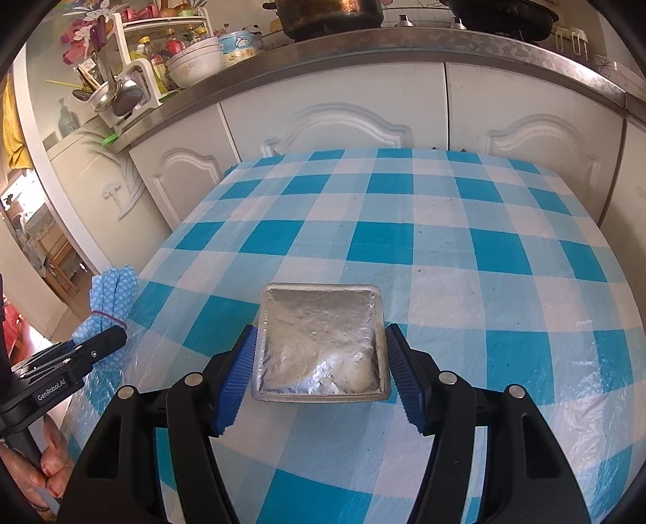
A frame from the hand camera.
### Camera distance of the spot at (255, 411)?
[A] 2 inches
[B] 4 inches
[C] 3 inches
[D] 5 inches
[D]

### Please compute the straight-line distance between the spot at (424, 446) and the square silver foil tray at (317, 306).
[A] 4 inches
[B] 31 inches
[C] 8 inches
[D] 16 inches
[A]

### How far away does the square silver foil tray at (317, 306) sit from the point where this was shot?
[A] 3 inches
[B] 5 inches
[B]

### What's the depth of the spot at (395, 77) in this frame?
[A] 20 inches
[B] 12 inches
[B]

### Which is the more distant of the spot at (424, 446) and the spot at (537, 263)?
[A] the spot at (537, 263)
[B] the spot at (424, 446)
[A]

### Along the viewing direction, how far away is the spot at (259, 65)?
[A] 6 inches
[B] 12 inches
[B]

